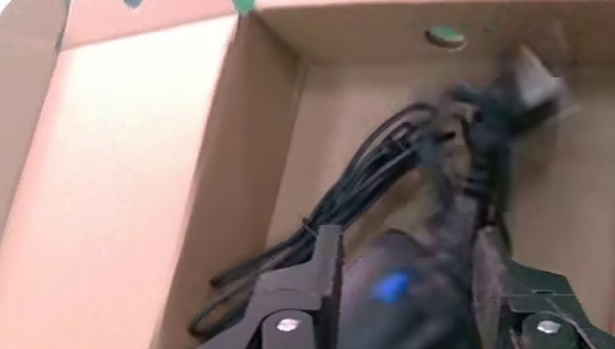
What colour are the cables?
The cables are black.
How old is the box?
Can't tell from the photo.
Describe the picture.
A dark gripper reaches into an open cardboard box holding bundled cables and a blurry dark object with a blue spot.
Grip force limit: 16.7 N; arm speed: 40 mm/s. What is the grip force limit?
16.7 N
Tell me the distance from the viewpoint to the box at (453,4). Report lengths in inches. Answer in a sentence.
I'd estimate 10.2 inches.
